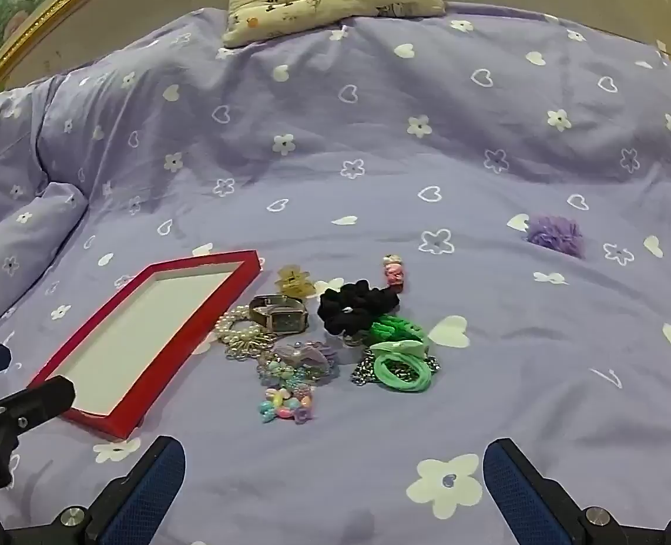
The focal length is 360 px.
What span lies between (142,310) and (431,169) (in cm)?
49.0

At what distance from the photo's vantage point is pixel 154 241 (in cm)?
62.2

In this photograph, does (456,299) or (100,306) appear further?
(100,306)

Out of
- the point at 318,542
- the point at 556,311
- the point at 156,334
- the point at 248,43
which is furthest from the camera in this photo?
the point at 248,43

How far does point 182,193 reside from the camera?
666mm

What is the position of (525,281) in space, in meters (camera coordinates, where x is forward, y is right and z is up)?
(0.333, 0.193, -0.003)

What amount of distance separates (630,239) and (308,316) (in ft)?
1.578

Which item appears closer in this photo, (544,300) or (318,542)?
(318,542)

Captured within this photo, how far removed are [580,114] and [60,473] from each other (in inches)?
31.46

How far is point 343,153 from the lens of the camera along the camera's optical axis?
0.622 metres

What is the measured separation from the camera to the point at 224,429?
0.236m

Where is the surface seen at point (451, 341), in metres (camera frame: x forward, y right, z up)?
(0.286, 0.097, -0.055)

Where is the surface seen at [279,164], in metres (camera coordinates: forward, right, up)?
(0.643, -0.101, 0.202)

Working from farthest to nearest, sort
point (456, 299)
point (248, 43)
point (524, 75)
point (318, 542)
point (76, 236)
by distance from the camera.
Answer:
point (76, 236) → point (248, 43) → point (524, 75) → point (456, 299) → point (318, 542)

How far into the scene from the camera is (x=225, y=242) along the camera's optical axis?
56.3cm

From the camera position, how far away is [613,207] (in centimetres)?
44.4

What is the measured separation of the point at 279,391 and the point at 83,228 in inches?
31.17

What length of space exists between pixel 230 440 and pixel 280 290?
0.666ft

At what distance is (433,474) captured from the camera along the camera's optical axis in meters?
0.171

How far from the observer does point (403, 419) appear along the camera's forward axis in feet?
0.722

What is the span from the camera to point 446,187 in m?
0.533

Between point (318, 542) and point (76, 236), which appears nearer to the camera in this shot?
point (318, 542)

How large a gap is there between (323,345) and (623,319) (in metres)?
0.285
